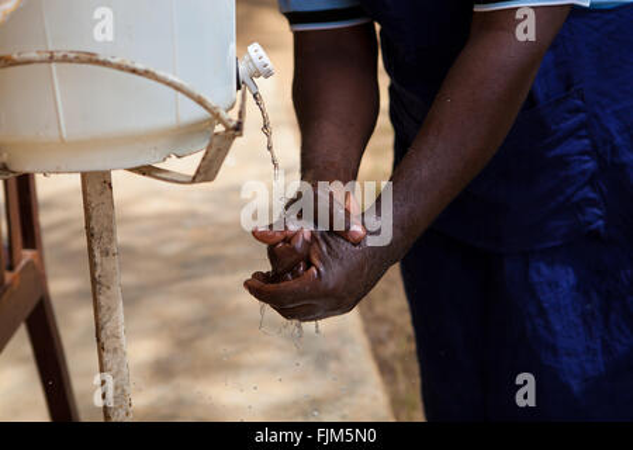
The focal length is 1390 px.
* **camera range to the metal stand at column 107, row 293:** 5.5 ft
* **camera range to the spot at column 581, row 134:** 6.4 ft
* **more remote of the spot at column 315, row 16 and the spot at column 114, row 13:** The spot at column 315, row 16
